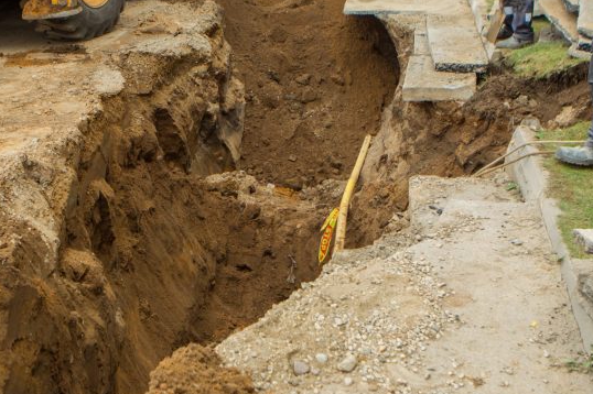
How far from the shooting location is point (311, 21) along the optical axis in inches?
370

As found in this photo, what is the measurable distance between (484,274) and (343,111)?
511 centimetres

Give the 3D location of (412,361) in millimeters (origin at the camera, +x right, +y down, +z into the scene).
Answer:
(473, 677, 3213)

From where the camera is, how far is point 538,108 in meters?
6.06

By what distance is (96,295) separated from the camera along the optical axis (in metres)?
4.15

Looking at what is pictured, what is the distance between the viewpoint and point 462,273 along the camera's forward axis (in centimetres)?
381

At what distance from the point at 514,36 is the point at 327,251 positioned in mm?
2846

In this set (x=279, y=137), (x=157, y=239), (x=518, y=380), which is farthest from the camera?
(x=279, y=137)

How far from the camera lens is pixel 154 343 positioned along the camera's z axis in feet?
16.2

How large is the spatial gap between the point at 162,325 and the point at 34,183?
60.3 inches

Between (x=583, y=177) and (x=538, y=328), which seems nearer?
(x=538, y=328)

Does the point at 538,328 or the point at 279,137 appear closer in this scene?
the point at 538,328

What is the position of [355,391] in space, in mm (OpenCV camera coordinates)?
(227, 765, 3052)

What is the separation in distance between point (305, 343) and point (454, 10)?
250 inches

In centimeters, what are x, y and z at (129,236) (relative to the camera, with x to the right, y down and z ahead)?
(-118, 28, 524)

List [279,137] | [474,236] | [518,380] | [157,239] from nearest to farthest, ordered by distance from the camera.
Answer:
[518,380], [474,236], [157,239], [279,137]

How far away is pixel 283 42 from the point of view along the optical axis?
365 inches

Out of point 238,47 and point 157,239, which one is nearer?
point 157,239

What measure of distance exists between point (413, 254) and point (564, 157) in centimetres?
137

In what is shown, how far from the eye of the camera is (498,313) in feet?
11.6

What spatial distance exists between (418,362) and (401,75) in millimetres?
5278

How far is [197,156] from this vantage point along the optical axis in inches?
280

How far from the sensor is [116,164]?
5.27m
